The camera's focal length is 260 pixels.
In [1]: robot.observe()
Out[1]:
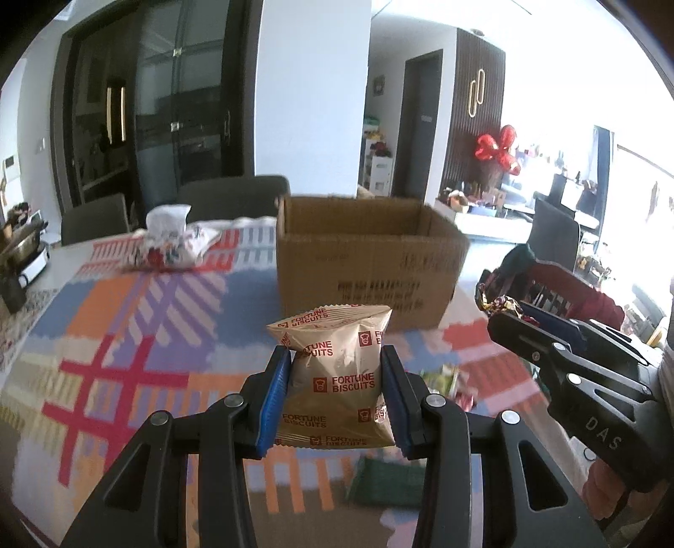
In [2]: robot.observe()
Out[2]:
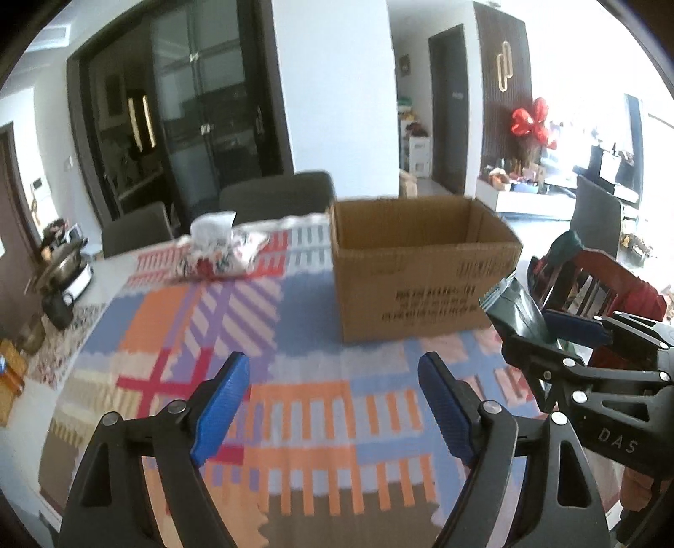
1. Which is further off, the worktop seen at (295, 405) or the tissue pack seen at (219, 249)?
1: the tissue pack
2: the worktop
1
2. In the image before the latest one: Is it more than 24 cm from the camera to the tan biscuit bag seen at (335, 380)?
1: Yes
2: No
2
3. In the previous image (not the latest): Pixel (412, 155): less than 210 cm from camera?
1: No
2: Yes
1
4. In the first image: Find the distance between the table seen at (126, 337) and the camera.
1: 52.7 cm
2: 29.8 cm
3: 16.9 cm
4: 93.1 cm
2
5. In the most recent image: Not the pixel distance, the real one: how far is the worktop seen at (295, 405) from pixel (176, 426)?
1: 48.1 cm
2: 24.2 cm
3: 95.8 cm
2
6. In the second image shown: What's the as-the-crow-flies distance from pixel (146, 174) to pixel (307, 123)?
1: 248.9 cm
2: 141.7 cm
1
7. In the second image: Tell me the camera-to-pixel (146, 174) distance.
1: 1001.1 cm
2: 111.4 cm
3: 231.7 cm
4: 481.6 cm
3
